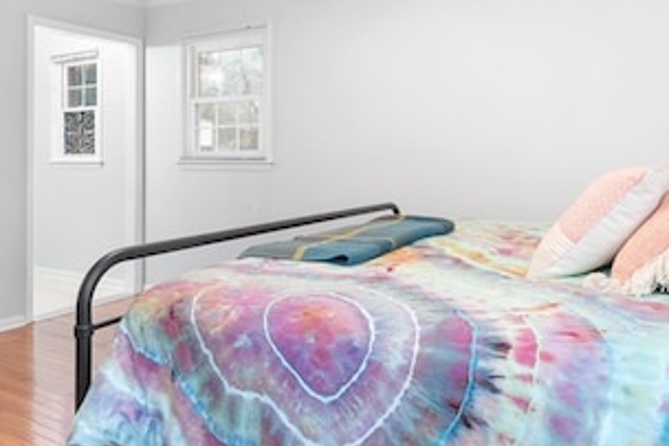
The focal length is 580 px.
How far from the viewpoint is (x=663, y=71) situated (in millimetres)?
2854

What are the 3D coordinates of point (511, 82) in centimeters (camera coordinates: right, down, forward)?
(102, -82, 325)

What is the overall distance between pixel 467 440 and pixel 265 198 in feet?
11.1

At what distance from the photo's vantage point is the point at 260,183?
4297mm

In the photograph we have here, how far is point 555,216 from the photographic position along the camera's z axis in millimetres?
3169

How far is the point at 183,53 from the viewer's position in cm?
458

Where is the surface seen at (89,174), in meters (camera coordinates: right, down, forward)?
(-2.20, -0.46, 5.23)

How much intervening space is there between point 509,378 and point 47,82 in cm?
558

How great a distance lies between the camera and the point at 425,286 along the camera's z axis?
1.38 m

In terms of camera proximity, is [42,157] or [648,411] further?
[42,157]

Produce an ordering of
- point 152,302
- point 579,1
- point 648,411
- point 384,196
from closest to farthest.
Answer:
point 648,411 → point 152,302 → point 579,1 → point 384,196

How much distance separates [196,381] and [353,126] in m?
2.73

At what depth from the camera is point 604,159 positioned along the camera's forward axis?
303cm

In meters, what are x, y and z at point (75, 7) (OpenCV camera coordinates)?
(-1.92, -1.62, 4.19)

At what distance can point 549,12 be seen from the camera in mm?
3094

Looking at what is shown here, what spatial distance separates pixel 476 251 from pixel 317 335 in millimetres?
985

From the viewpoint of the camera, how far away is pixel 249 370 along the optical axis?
1234mm

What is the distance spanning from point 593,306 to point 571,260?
0.53 meters

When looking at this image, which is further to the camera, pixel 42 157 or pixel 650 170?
pixel 42 157

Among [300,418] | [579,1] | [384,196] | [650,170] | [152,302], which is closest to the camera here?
[300,418]

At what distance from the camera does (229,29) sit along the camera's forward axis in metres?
4.26

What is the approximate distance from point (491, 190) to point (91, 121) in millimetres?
3709

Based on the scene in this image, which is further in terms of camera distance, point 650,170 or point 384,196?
point 384,196
